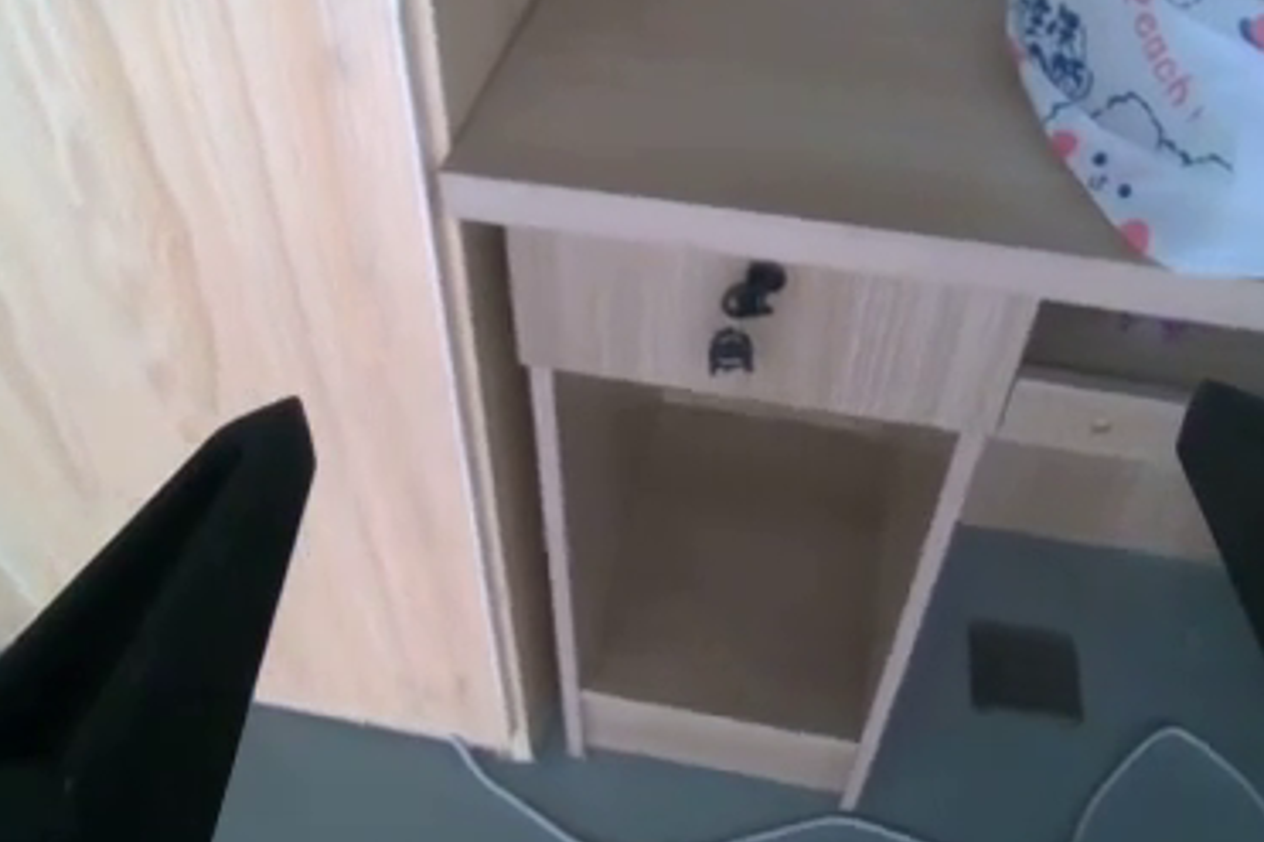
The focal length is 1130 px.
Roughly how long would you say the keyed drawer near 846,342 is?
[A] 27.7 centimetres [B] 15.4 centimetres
A

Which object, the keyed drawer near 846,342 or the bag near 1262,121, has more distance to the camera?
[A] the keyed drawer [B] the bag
A

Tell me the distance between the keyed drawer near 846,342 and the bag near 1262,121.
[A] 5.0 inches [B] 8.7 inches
B

